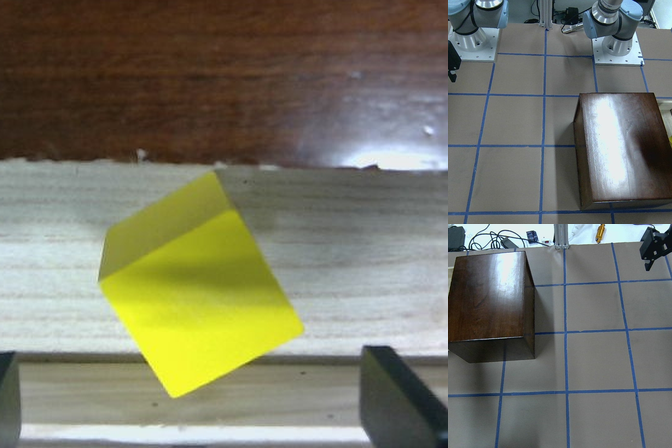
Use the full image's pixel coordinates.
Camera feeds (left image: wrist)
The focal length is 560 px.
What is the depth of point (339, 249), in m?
0.228
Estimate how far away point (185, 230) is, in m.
0.178
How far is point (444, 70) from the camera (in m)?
0.124
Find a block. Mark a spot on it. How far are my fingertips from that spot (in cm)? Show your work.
Where the fingertips would meet: at (185, 361), depth ≈ 16.0 cm
Block: at (199, 297), depth ≈ 17.8 cm
Forward = object depth - fingertip depth = 17.8 - 16.0 = 1.8 cm
Right of the fingertips ≈ 0.6 cm
Down from the fingertips ≈ -1.4 cm
Distance = √(forward² + right² + down²) = √(1.8² + 0.6² + (-1.4)²) = 2.4 cm
